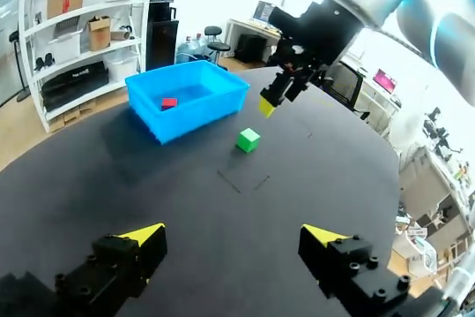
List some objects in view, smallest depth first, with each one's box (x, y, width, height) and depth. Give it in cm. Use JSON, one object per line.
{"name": "green cube", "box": [237, 128, 23, 25], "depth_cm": 33.4}
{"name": "red block", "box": [161, 98, 16, 12], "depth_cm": 34.4}
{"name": "blue plastic bin", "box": [125, 61, 124, 83], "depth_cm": 45.7}
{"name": "white storage box", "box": [104, 49, 34, 33], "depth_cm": 132.8}
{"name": "black office chair", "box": [321, 63, 49, 57], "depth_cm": 137.0}
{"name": "black office chair", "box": [204, 26, 27, 39], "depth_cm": 201.9}
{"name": "computer monitor", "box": [253, 1, 21, 22], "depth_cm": 223.4}
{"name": "white desk", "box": [222, 19, 58, 43], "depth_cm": 237.3}

